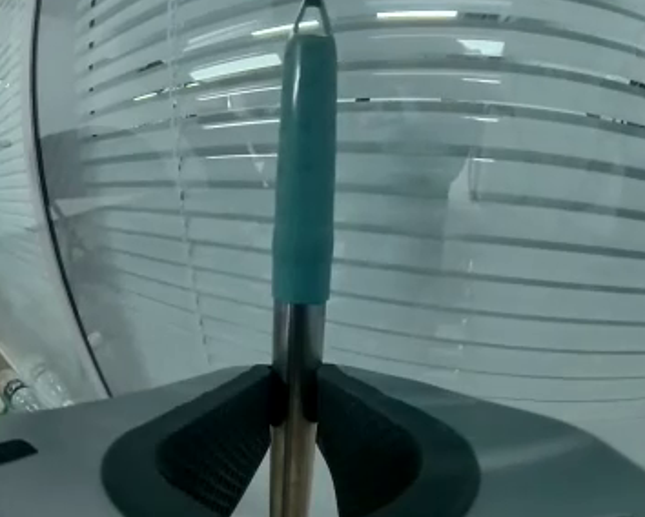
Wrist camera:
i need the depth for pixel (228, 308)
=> That's 21.7 centimetres.
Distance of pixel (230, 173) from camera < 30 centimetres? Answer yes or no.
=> Yes
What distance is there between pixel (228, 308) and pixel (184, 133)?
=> Approximately 14.0 centimetres.
